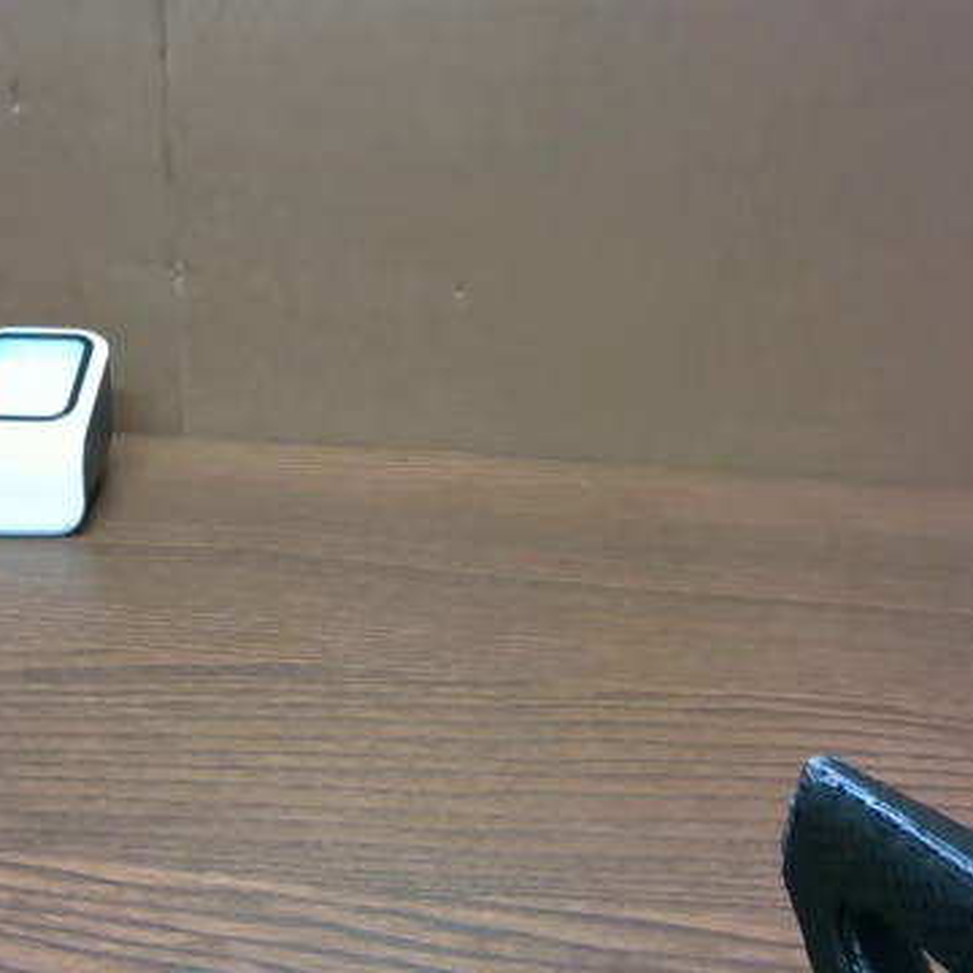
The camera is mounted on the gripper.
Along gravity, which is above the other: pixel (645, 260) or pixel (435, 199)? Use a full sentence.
The one that's higher is pixel (435, 199).
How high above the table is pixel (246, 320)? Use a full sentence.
Relative to the table, the height of pixel (246, 320) is 8.7 centimetres.
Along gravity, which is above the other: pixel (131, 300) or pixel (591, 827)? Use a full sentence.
Of pixel (131, 300) and pixel (591, 827), pixel (131, 300) is higher.
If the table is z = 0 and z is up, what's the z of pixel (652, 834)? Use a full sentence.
Pixel (652, 834) is 0.0 centimetres above the table.
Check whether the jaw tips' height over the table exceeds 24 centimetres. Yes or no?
no
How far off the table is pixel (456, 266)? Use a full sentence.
Measured up from the table, pixel (456, 266) is at 13.3 centimetres.
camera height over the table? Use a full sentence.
The camera is 25.6 centimetres above the table.
